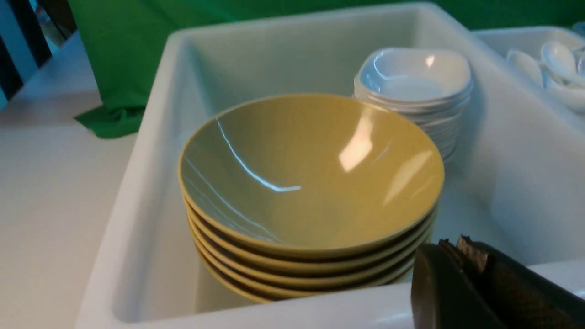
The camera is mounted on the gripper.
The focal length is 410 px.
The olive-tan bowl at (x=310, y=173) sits 44.5 centimetres from the camera.
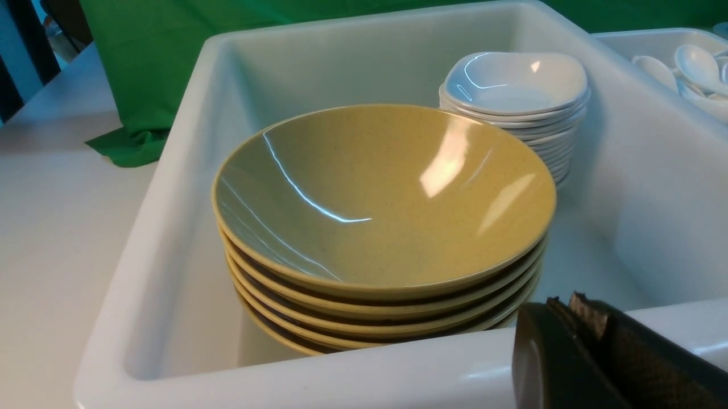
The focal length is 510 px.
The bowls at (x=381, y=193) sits 43.4 centimetres from the camera.
